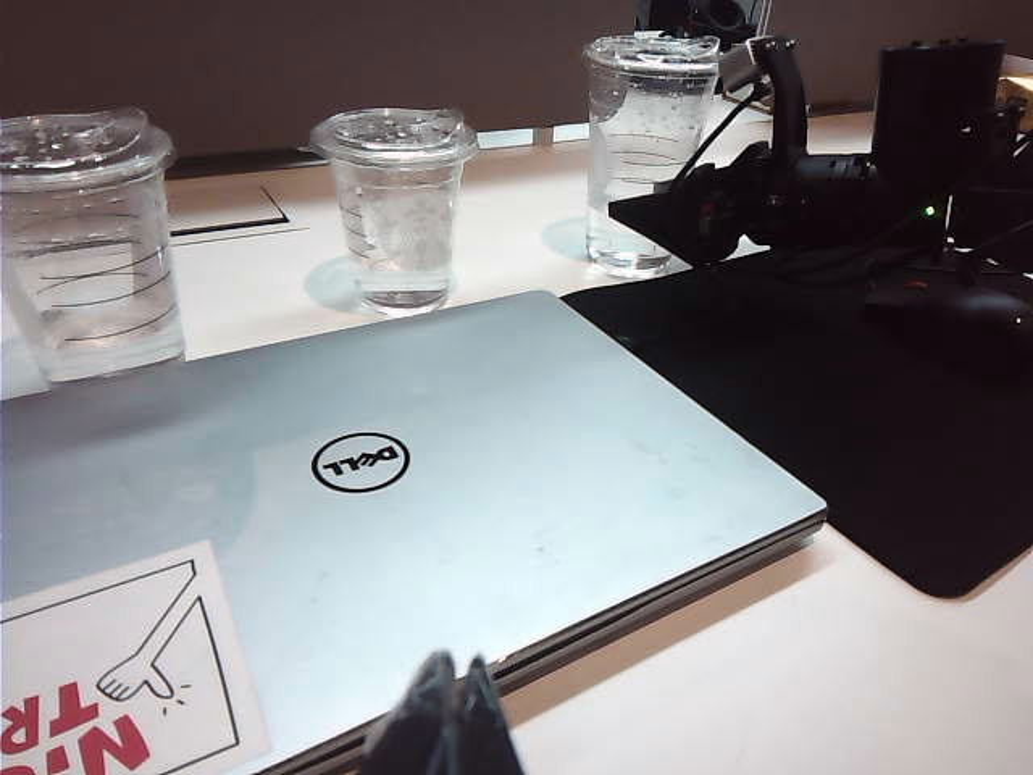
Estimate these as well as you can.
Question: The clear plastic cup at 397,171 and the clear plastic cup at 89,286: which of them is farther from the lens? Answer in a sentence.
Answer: The clear plastic cup at 397,171 is further away.

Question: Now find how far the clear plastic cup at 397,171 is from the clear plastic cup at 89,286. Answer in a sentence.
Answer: It's about 165mm.

